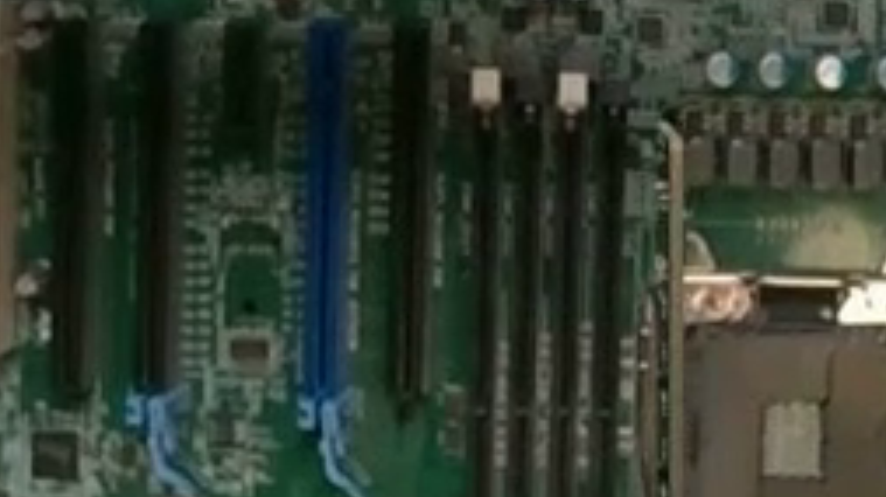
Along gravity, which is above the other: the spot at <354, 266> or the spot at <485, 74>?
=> The spot at <485, 74>.
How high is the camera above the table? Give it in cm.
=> 34.5 cm.
